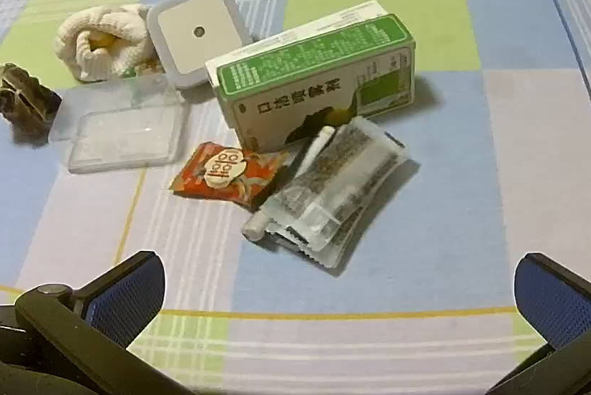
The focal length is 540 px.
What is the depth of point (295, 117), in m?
0.32
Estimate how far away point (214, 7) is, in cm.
36.6
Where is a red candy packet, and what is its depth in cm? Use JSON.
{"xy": [230, 173], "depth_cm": 30.4}
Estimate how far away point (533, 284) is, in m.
0.12
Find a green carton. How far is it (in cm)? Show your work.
Location: (320, 79)
Opposite edges: (223, 115), (415, 43)
Apparent size = sqrt((415 - 223)^2 + (115 - 43)^2) = 205 px
Physical size: about 11.8 cm
Distance from the camera = focal length * physical size / apparent size = 540 * 11.8 / 205 = 31.1 cm
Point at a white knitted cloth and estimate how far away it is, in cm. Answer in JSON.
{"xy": [99, 41], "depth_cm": 37.4}
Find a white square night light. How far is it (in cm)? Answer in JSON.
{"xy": [197, 33], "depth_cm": 36.1}
